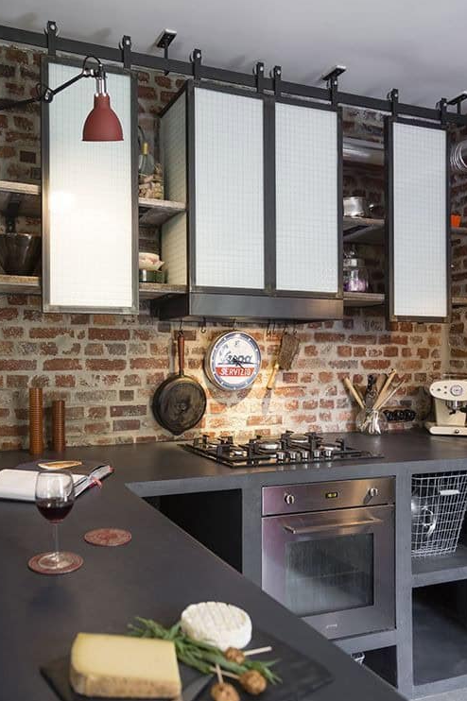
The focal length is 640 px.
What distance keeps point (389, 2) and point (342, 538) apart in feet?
7.05

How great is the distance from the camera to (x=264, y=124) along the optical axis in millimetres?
2930

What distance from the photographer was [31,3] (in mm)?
2548

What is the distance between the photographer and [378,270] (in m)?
3.71

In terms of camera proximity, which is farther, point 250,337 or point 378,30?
point 250,337

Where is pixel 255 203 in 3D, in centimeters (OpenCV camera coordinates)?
(10, -66, 291)

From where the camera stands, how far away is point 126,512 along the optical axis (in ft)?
5.91

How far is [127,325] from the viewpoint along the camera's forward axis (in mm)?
3122

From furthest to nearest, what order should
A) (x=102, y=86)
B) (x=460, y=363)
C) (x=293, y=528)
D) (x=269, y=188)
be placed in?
(x=460, y=363) → (x=269, y=188) → (x=293, y=528) → (x=102, y=86)

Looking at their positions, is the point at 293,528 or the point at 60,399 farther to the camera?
the point at 60,399

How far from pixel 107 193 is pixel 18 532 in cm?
152

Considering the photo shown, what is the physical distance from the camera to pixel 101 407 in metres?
3.06

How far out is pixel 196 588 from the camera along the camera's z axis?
4.02ft

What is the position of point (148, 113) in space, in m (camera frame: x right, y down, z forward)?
(-0.42, -1.17, 3.19)

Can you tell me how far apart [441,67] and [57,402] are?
2440mm

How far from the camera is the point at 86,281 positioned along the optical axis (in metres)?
2.61

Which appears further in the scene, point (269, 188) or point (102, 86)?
point (269, 188)

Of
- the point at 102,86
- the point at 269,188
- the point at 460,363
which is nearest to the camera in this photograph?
the point at 102,86

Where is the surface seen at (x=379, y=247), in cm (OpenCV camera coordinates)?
(85, -59, 372)

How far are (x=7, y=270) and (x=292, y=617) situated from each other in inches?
78.7

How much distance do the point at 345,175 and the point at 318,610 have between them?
232 centimetres

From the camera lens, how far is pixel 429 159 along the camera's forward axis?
330 cm

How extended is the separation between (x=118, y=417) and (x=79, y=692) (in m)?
2.27
